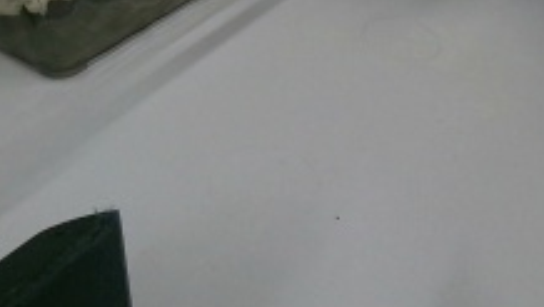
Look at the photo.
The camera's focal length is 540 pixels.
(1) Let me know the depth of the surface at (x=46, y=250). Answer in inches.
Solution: 3.1 inches.
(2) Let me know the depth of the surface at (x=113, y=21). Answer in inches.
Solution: 9.1 inches.
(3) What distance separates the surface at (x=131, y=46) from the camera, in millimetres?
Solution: 245 millimetres.
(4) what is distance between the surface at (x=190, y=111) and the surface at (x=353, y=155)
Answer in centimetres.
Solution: 6.5 centimetres.
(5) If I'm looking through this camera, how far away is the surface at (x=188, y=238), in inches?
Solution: 6.8 inches.
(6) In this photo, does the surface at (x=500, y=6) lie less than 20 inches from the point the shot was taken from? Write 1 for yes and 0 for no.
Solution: 1
